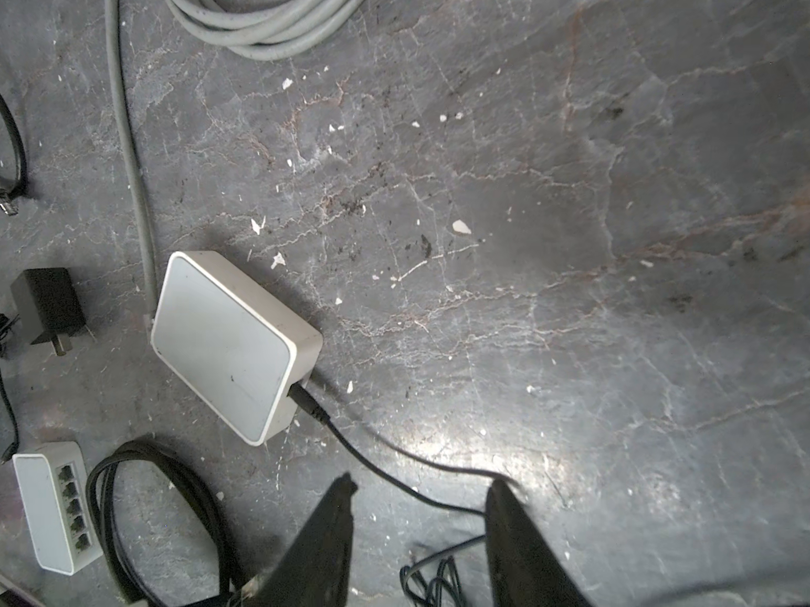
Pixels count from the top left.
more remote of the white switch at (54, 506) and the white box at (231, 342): the white switch
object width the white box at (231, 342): 7.4 centimeters
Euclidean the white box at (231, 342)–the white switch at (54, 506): 28.7 centimeters
